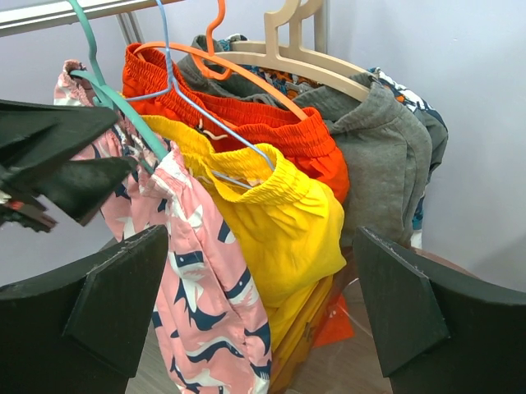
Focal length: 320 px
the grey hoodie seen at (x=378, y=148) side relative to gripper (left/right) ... right
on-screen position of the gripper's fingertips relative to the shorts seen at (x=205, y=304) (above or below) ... above
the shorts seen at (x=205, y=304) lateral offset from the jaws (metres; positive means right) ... -0.059
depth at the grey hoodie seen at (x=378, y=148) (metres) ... 0.374
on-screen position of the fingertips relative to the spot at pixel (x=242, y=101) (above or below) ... below
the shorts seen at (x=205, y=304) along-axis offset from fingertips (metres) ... 0.049
